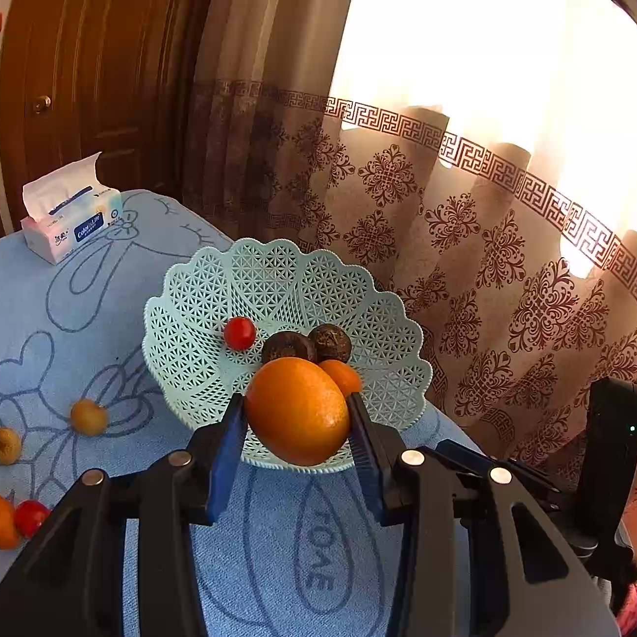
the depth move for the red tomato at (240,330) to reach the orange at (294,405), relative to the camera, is closer
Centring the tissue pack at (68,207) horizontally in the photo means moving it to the right.
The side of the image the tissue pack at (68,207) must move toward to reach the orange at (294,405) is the right.
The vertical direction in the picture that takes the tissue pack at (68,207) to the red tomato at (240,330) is down.
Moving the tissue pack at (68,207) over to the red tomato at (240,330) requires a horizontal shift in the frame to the right.
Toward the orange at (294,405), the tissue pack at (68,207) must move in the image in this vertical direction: down.
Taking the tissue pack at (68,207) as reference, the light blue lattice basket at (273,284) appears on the right side in the photo.
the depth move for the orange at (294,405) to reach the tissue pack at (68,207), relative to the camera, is farther
